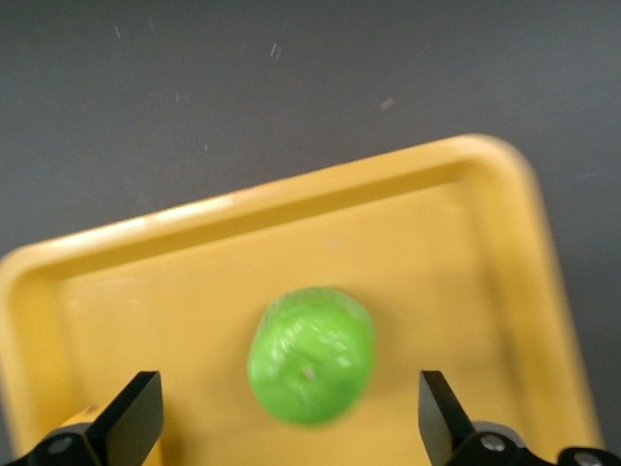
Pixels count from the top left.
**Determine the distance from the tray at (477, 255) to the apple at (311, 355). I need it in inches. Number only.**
5.4

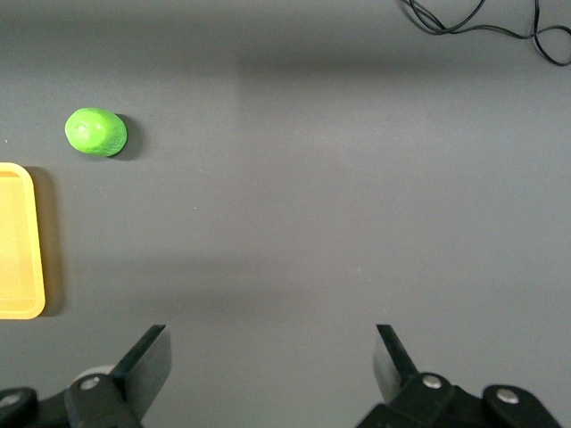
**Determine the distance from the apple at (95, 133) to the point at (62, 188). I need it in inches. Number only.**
5.8

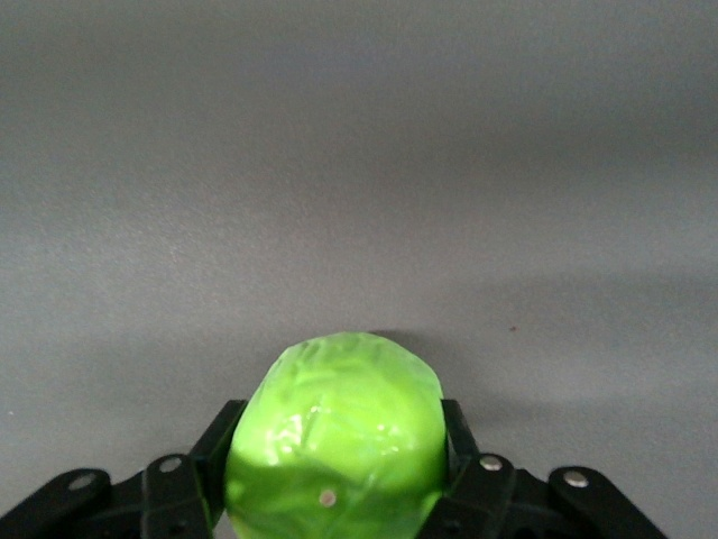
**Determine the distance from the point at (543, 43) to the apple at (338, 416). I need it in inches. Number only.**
6.4

